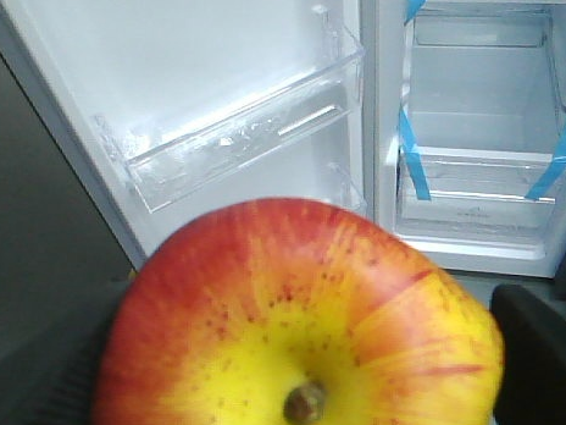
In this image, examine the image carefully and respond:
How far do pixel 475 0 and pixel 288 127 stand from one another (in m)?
0.40

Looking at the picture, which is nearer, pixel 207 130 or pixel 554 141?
pixel 207 130

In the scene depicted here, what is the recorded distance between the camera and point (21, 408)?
0.08 m

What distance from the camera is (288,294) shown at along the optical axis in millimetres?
93

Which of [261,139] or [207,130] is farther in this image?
[261,139]

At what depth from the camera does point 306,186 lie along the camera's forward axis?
2.839ft

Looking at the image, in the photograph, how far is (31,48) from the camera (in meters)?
0.49

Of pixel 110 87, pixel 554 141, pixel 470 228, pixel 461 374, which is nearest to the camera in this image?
pixel 461 374

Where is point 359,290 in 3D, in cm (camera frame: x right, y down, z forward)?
(1.2, 1.2, 9.3)

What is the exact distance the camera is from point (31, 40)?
1.583 feet

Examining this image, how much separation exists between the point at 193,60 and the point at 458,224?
76.8 centimetres

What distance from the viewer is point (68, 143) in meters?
0.60

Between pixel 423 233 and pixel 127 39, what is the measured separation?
2.752 feet

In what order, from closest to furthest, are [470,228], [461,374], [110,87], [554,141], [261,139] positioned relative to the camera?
[461,374]
[110,87]
[261,139]
[554,141]
[470,228]

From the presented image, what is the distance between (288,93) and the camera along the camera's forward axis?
0.62 m

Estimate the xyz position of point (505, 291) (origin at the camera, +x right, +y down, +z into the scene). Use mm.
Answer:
(42, 15, 112)

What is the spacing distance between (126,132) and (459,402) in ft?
1.86

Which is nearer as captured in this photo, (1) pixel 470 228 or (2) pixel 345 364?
(2) pixel 345 364

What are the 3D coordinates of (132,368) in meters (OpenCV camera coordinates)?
(-0.022, 0.023, 0.093)

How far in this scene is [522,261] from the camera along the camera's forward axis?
3.957 feet

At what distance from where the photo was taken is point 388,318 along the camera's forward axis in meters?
0.09

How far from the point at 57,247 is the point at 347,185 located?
1.304ft
